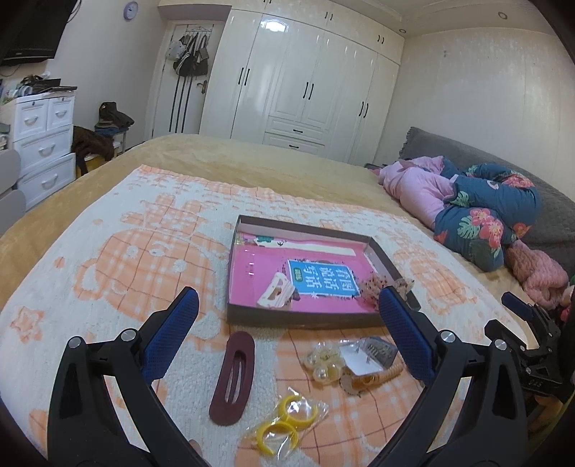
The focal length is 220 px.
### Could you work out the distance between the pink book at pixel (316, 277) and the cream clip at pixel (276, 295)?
11.1 cm

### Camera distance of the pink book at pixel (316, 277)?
36.7 cm

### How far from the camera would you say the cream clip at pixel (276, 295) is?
27.7 cm

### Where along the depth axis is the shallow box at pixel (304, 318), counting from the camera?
25.6 cm

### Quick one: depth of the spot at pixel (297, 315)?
25.1 cm

